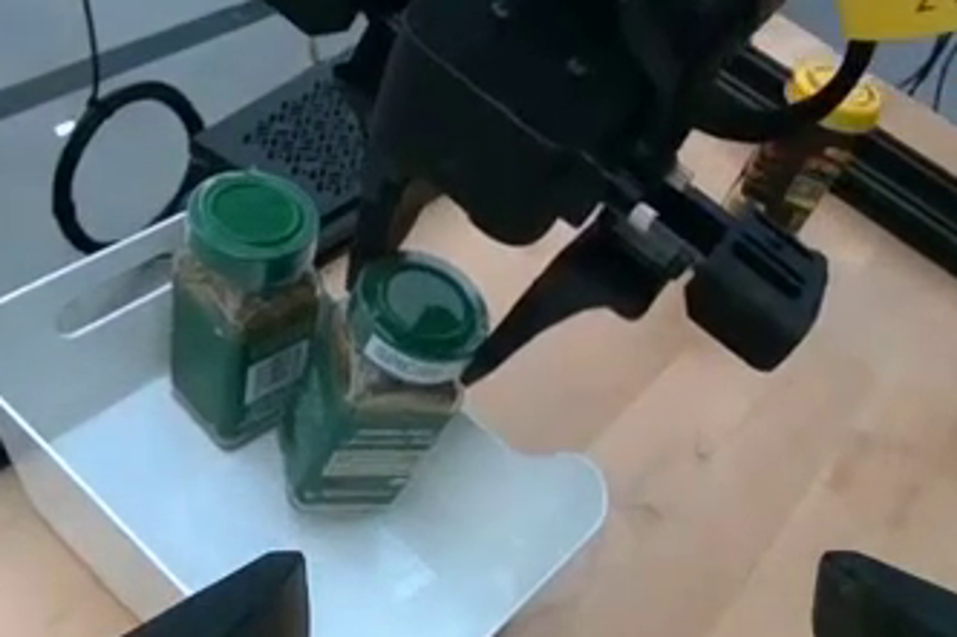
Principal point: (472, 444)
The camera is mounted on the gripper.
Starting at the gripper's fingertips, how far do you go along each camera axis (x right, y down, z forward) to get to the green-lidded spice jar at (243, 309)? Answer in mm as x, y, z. -89, -66, 216
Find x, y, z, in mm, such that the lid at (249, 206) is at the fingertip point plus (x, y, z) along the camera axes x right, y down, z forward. -86, -101, 210
